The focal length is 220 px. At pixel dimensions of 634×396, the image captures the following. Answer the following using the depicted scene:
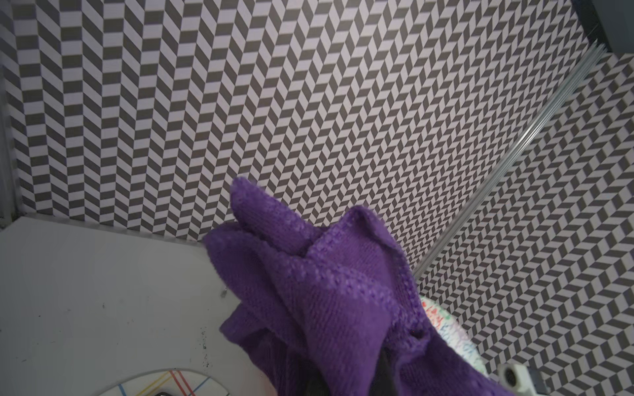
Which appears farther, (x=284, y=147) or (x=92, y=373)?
(x=284, y=147)

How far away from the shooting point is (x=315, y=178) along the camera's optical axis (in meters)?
0.620

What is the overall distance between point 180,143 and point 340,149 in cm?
37.2

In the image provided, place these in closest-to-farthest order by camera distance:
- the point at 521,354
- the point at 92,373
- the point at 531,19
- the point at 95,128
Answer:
the point at 92,373, the point at 95,128, the point at 531,19, the point at 521,354

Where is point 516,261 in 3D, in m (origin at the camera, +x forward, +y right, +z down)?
(0.702, 0.594, 0.162)

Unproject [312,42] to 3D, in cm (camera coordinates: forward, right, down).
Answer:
(45.1, -3.2, -31.2)

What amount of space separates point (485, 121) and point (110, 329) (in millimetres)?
1024

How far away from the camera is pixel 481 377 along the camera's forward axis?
67mm

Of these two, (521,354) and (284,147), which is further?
(521,354)

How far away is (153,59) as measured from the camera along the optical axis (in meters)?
0.400

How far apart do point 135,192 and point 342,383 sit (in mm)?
637

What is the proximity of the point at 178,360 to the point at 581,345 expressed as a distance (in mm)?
920

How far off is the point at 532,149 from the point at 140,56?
104.0cm

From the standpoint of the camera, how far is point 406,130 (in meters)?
0.618

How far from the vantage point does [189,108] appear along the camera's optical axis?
45.4cm

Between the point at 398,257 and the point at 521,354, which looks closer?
the point at 398,257

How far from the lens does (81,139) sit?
1.404 feet

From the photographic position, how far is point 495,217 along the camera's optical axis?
30.35 inches

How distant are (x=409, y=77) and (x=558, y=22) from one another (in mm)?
427

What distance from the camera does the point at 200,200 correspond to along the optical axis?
1.846 feet

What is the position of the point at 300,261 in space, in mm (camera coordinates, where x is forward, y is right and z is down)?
(73, -9, 17)

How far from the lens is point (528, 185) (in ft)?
2.319

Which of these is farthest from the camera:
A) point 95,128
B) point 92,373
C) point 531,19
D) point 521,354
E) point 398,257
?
point 521,354
